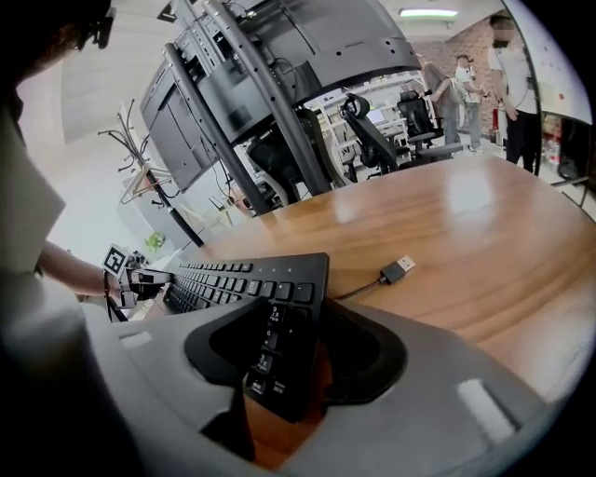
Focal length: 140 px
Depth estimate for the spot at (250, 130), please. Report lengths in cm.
Maybe 38.4 centimetres.
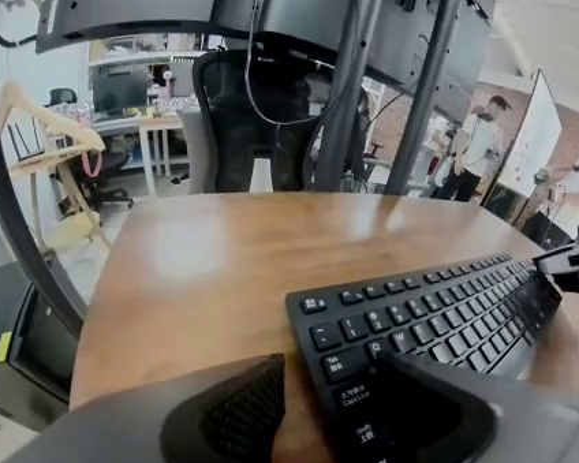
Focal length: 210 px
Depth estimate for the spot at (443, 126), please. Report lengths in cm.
Maybe 261.0 centimetres.
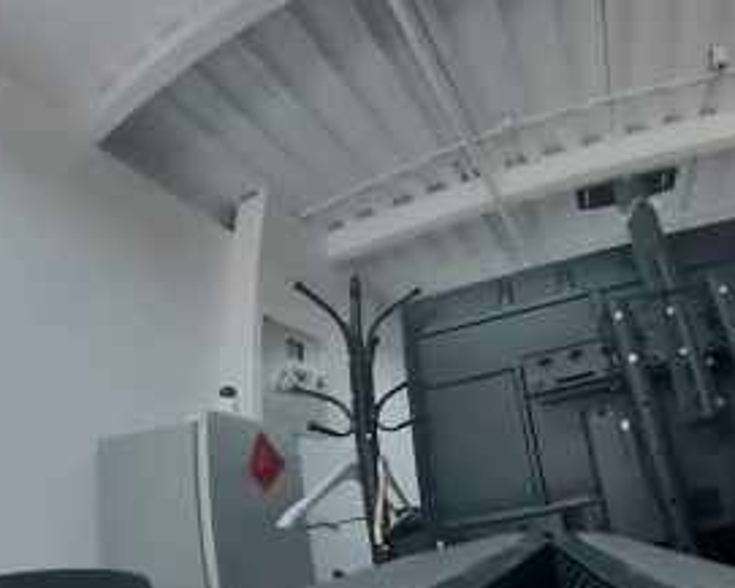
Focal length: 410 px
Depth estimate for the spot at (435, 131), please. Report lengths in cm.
Maybe 217.1 centimetres.
